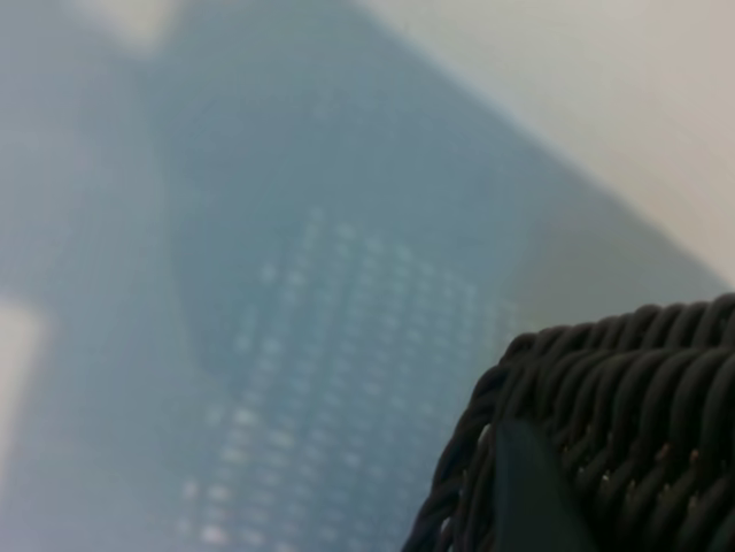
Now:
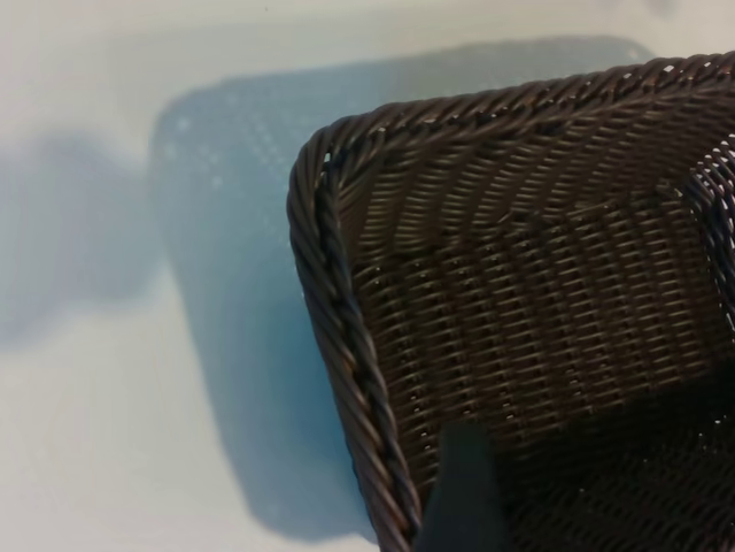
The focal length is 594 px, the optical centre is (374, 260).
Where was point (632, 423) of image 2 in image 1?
out of view
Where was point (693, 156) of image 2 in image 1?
out of view
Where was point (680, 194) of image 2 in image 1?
out of view
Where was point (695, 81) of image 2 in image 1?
out of view
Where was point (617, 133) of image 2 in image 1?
out of view
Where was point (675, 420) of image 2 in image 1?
out of view
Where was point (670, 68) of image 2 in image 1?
out of view
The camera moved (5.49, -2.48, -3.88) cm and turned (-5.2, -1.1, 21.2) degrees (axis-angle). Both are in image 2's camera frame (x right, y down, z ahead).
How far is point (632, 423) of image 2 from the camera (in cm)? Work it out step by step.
In image 1: out of view, so can't triangulate
Depth ≈ 33.5 cm
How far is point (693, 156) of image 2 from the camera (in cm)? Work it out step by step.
In image 1: out of view, so can't triangulate
Depth ≈ 34.9 cm
